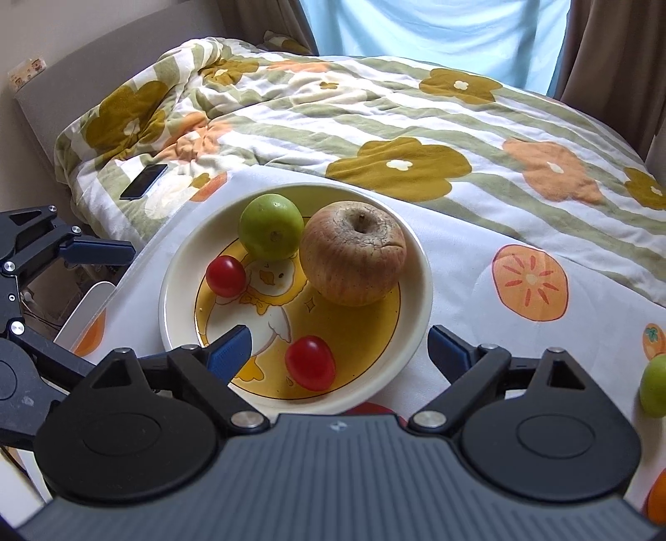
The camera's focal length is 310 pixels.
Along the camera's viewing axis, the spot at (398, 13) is 1.069 m out.
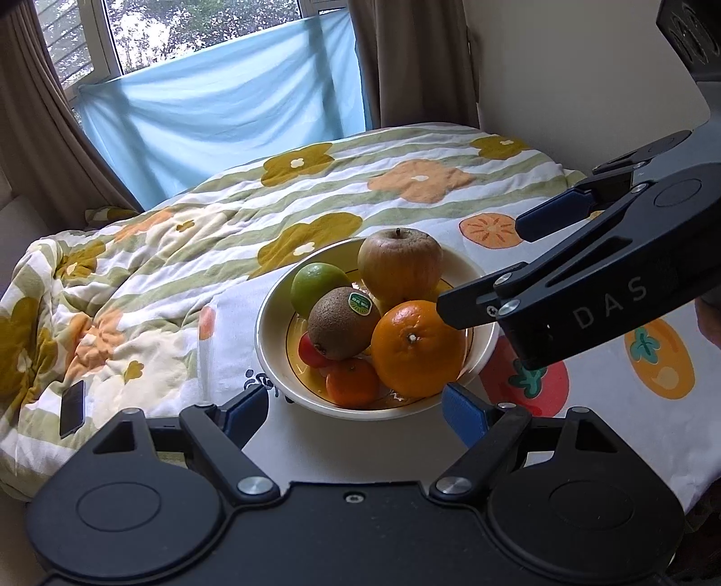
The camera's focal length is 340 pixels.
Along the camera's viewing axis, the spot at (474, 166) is 0.908 m out.
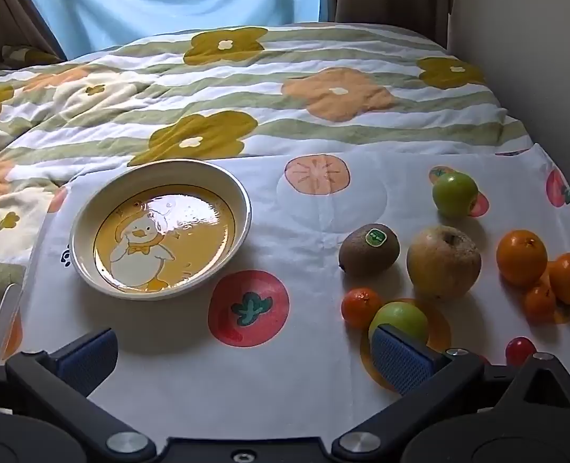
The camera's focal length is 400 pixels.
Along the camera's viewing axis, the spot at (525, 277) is 0.353 m out.
